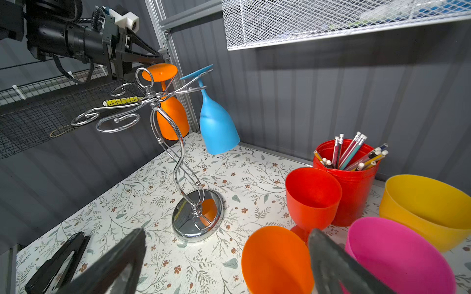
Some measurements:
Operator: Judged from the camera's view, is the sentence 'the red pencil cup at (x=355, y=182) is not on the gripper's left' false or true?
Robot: true
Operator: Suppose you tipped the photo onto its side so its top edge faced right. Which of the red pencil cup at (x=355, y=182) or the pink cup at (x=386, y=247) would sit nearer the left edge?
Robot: the pink cup
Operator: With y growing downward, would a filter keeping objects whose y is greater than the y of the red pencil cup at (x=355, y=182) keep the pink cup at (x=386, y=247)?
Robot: yes
